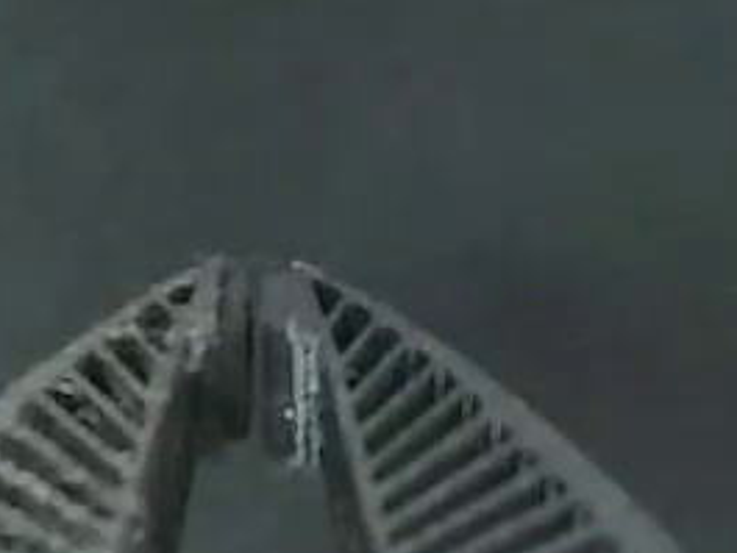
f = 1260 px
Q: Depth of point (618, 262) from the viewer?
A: 220 mm
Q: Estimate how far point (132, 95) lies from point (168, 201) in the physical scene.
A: 20 mm
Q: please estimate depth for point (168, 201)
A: 208 mm
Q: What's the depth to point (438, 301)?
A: 212 mm
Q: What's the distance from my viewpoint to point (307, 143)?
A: 216 mm
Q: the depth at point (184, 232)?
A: 207 mm
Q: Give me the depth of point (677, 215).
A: 225 mm
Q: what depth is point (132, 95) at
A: 212 mm
